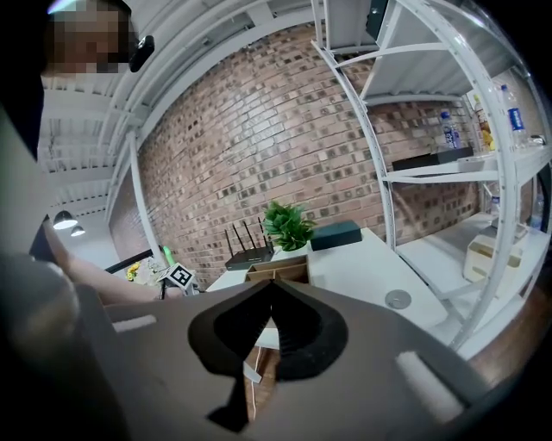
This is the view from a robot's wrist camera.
How far does pixel column 286, row 288 lie from the point of view of this shot? around 8.9 cm
How far does pixel column 288, row 215 lie from the point of view of this shot? around 46.1 cm
How far does pixel column 306, row 259 lie from the point of view of this shot? around 36.2 cm
How far does pixel column 250, row 250 lie from the point of view of this shot? around 78.8 cm
How far does pixel column 273, row 238 lie from the point of view of this shot? around 83.4 cm
How far does pixel column 383, row 289 lie from the point of view of this shot? around 25.5 cm
Depth estimate for pixel column 296, row 225, please. around 47.2 cm
Distance, pixel column 288, row 215 to pixel column 286, row 288? around 37.8 cm
